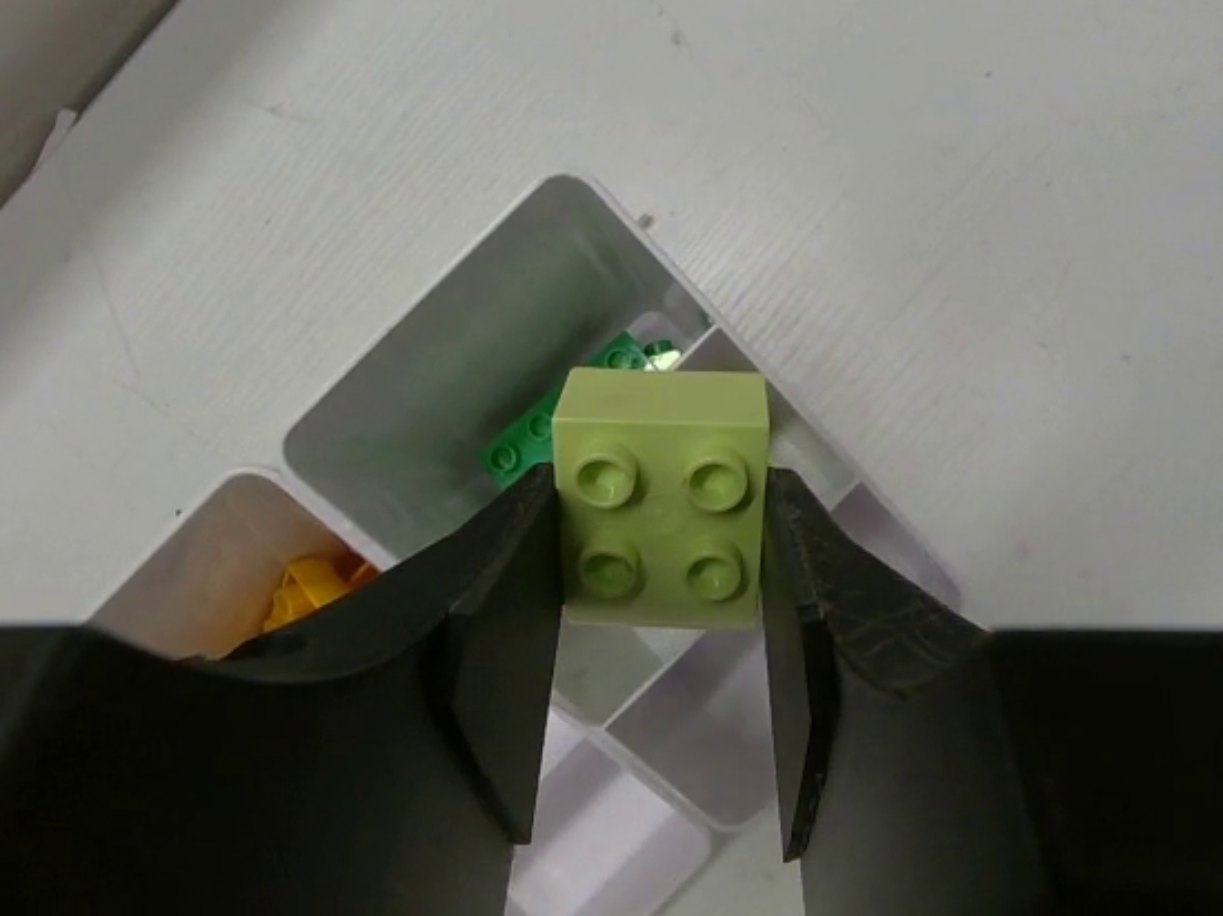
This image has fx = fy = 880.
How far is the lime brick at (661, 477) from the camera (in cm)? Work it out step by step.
Physical span ≈ 4.1 cm
Opposite edges: (661, 372), (661, 625)
Span in the image = 625 - 372 = 253 px
Depth = focal length · physical span / span in the image = 880 · 4.1 / 253 = 14.3 cm
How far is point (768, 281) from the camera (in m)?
0.324
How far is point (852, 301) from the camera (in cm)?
32.0
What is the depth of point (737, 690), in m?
0.304
